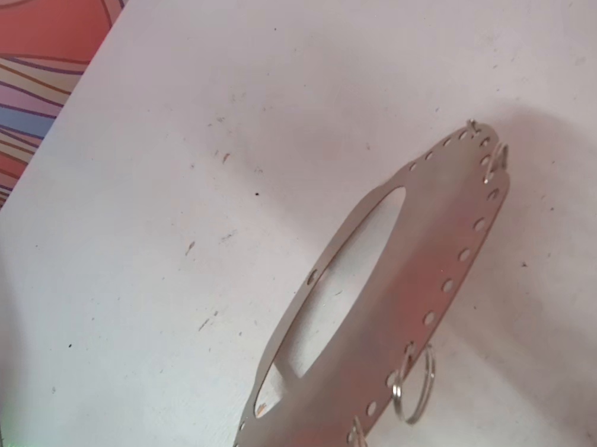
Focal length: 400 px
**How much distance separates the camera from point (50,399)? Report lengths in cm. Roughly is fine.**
33 cm.

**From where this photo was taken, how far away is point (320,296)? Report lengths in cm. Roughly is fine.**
About 21 cm.

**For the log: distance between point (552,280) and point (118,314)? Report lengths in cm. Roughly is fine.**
About 29 cm, straight-line.

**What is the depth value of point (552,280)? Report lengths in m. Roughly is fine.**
0.14 m or so.

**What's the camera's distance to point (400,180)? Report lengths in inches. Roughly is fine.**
Its depth is about 8 in.

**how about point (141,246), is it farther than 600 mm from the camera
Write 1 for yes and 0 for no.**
0

